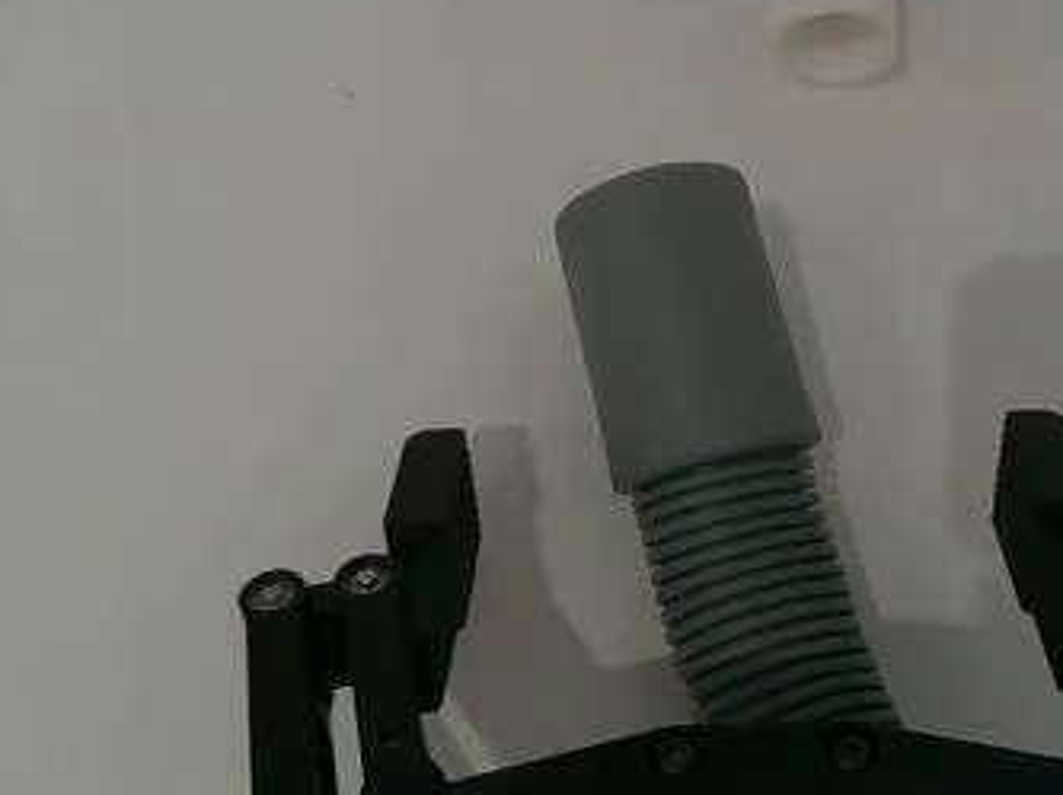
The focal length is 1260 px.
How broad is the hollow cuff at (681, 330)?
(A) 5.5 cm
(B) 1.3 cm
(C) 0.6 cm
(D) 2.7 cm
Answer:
D
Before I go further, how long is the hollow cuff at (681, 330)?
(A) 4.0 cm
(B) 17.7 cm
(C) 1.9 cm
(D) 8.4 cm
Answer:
A
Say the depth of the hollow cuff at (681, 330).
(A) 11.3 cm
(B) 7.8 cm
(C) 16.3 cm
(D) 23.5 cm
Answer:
C
